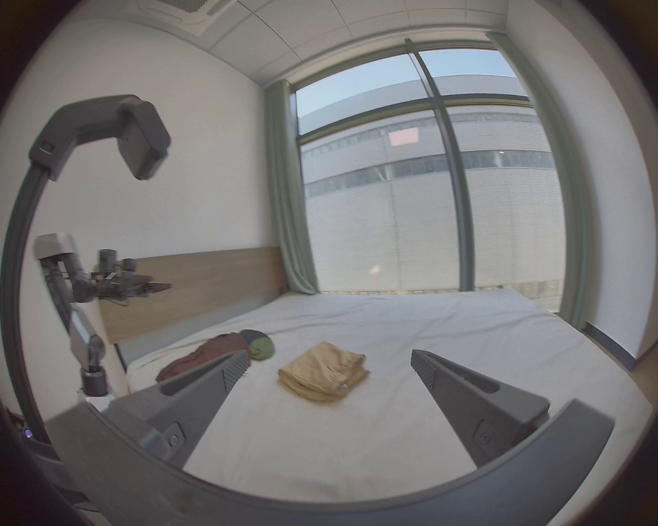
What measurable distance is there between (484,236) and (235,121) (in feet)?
7.666

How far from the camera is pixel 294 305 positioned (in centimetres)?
131.6

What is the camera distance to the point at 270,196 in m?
1.670

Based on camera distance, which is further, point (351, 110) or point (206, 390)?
point (351, 110)

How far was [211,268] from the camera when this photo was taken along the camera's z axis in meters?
1.071

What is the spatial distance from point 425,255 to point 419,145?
966mm

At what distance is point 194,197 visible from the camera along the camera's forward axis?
1002mm

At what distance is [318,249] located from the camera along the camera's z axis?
1730 mm

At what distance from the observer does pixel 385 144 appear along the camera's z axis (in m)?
1.381

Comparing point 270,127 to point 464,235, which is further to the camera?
point 270,127

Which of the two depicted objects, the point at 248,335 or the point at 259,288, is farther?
the point at 259,288

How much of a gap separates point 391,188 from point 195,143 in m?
1.614

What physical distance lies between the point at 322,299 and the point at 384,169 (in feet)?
4.112

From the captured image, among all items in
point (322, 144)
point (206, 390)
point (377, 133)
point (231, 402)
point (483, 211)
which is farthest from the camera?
point (322, 144)

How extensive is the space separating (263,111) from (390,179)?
1639 mm

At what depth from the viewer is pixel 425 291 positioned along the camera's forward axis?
4.590ft

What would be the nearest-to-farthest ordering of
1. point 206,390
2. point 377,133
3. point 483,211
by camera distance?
point 206,390 → point 483,211 → point 377,133

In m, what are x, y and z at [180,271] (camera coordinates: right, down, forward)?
(-0.881, 0.050, 0.875)

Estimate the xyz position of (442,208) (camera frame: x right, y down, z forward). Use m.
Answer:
(0.947, -0.455, 1.265)

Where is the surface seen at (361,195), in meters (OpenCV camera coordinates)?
(0.302, -0.613, 1.533)

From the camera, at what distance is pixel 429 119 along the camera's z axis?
1.174m

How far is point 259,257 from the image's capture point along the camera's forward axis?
1.486m

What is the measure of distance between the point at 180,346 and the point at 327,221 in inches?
58.58
